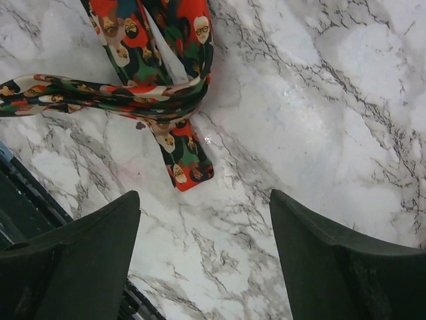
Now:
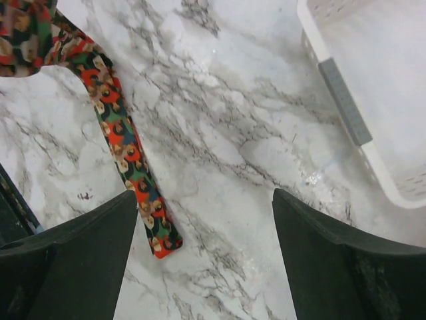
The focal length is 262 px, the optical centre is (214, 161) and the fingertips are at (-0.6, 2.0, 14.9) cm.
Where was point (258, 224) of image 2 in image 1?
[320, 154]
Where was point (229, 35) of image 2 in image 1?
out of view
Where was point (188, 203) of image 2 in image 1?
[224, 118]
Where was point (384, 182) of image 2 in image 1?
out of view
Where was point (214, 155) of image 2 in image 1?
[274, 45]
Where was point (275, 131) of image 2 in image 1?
[382, 12]
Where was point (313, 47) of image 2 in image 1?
out of view
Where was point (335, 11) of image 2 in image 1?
out of view
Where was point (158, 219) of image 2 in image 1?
[182, 140]
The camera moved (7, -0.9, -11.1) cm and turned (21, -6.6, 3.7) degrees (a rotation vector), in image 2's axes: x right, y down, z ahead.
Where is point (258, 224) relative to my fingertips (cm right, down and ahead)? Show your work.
In image 1: (320, 154)
Lens distortion: small
With the camera's turn undone = (320, 154) rotated by (-21, 6.6, -3.7) degrees = (367, 247)
Shift in x = 367 − 258 = 109 px
Pixels from centre = 367 − 214 = 153 px
Depth = (focal length × move right − pixels from centre × move ahead) / shift = (262 × 7 − 153 × (-11.1)) / 109 = (1834 − (-1698.3)) / 109 = 3532.3 / 109 = 32.4 cm
Right of the camera = (x − centre x) × depth / focal length = (258 − 214) × 32.4 / 262 = 5.4 cm
Down from the camera = (y − centre y) × depth / focal length = (224 − 161) × 32.4 / 262 = 7.8 cm
From the fingertips = (right, down, depth) − fingertips = (5.4, 7.8, 32.4) − (-0.6, 2.0, 14.9) = (6.0, 5.8, 17.5) cm
Between the fingers? no
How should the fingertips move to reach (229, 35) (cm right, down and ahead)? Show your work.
In image 1: out of view, so can't triangulate
Depth ≈ 32.8 cm
Right of the camera = (x − centre x) × depth / focal length = (229 − 214) × 32.8 / 262 = 1.9 cm
Down from the camera = (y − centre y) × depth / focal length = (35 − 161) × 32.8 / 262 = -15.8 cm
From the fingertips = (right, down, depth) − fingertips = (1.9, -15.8, 32.8) − (-0.6, 2.0, 14.9) = (2.5, -17.8, 17.9) cm
Between the fingers? no
